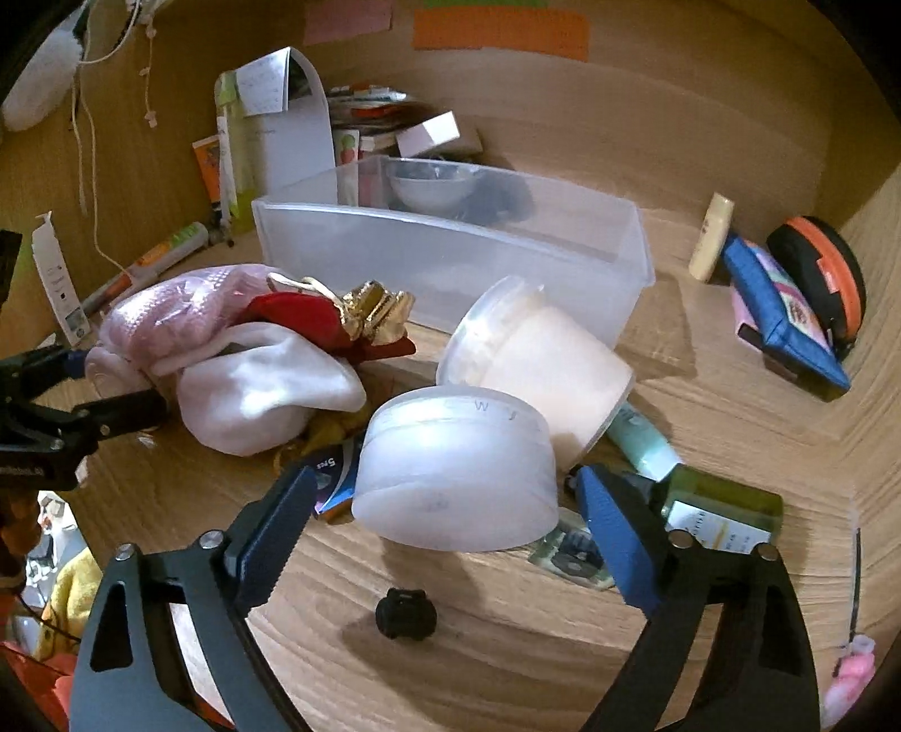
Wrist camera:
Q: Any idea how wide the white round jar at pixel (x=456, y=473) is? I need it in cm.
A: 5.8 centimetres
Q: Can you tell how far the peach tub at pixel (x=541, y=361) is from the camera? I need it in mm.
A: 123 millimetres
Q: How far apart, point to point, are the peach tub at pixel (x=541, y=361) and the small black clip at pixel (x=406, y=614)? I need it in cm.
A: 9.9 centimetres
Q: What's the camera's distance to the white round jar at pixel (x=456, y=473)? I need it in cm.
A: 8.5 centimetres
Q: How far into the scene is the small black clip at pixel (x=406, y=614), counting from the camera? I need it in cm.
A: 9.3 centimetres
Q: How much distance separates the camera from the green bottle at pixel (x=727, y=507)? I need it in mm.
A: 87 millimetres
